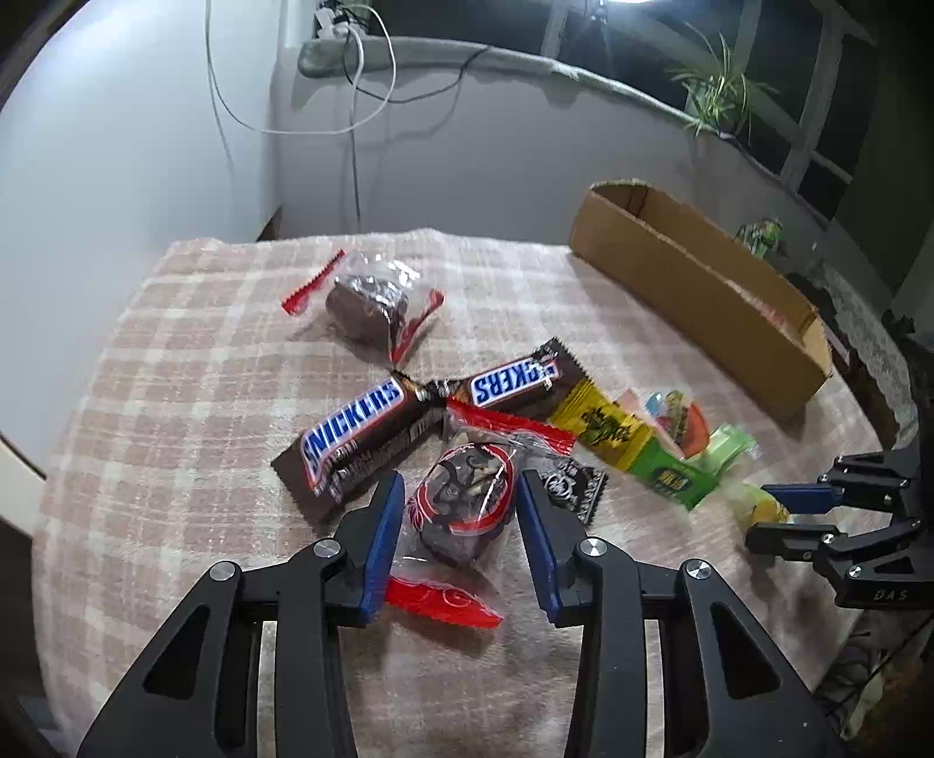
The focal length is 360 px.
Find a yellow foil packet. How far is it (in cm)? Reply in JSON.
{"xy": [601, 424], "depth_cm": 16.3}
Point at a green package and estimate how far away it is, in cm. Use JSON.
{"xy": [672, 477], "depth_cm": 14.9}
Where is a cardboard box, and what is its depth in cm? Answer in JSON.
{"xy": [634, 232], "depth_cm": 23.3}
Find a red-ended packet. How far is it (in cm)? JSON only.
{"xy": [459, 514], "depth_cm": 9.6}
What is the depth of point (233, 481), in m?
0.13
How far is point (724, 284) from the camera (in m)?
0.20
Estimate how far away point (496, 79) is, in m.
0.43
